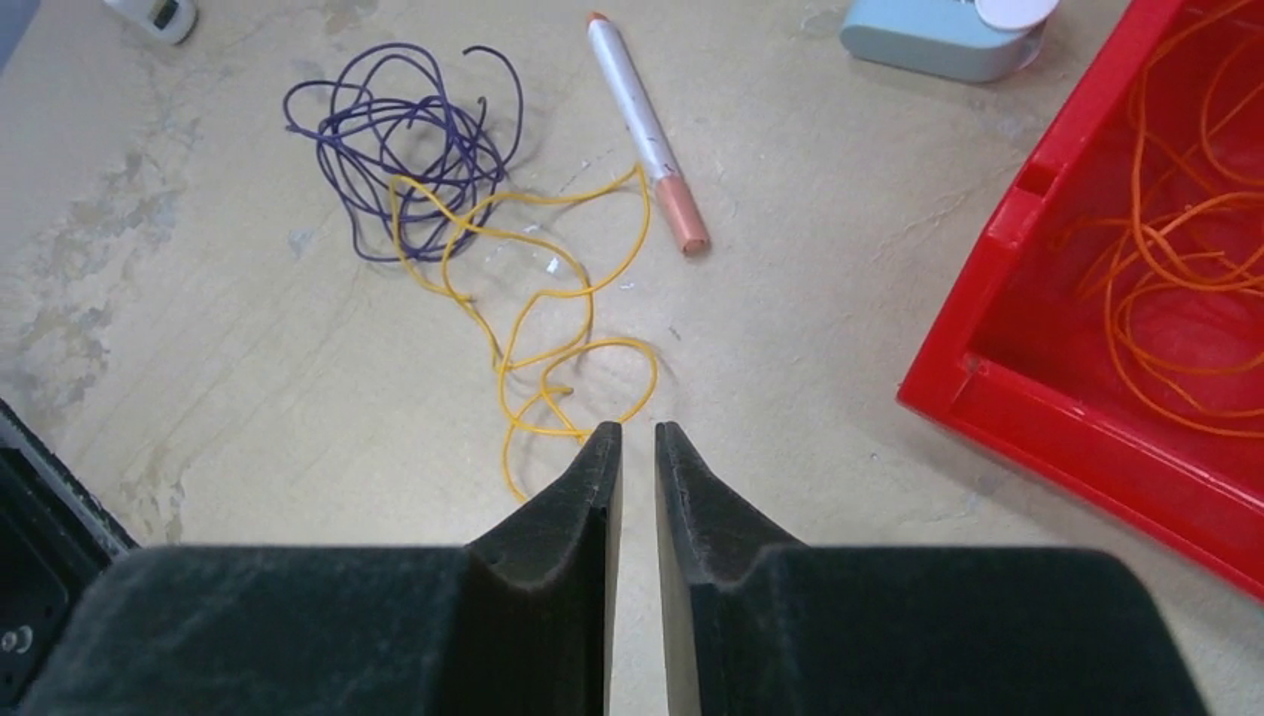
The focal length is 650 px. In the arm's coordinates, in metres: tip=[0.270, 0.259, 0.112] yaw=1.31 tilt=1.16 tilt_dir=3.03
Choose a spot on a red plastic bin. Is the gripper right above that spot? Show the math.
Red plastic bin: pixel (1011, 379)
Where the gripper would land: (730, 470)
Gap right in the picture ≈ 0.089 m
Gap up in the picture ≈ 0.019 m
Picture right, in the arm's axes = (cos(yaw), sin(yaw)) = (cos(1.31), sin(1.31)) = (0.258, 0.966)
Picture up, in the arm's axes = (-sin(yaw), cos(yaw)) = (-0.966, 0.258)
Move = gap right × picture right + gap up × picture up = 0.089 × (0.258, 0.966) + 0.019 × (-0.966, 0.258) = (0.005, 0.091) m
Goal = tip + move = (0.270, 0.259) + (0.005, 0.091) = (0.275, 0.350) m
Distance to move = √(0.005² + 0.091²) = 0.091 m
Lined up (within 0.02 m)? 0.091 ≥ 0.02, so no
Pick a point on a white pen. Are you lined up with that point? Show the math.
White pen: pixel (672, 194)
Where the gripper would land: (730, 470)
Gap right in the picture ≈ -0.016 m
Gap up in the picture ≈ 0.110 m
Picture right, in the arm's axes = (cos(yaw), sin(yaw)) = (cos(1.31), sin(1.31)) = (0.258, 0.966)
Picture up, in the arm's axes = (-sin(yaw), cos(yaw)) = (-0.966, 0.258)
Move = gap right × picture right + gap up × picture up = -0.016 × (0.258, 0.966) + 0.110 × (-0.966, 0.258) = (-0.110, 0.013) m
Goal = tip + move = (0.270, 0.259) + (-0.110, 0.013) = (0.160, 0.272) m
Distance to move = √((-0.110)² + 0.013²) = 0.111 m
Lined up (within 0.02 m)? 0.111 ≥ 0.02, so no
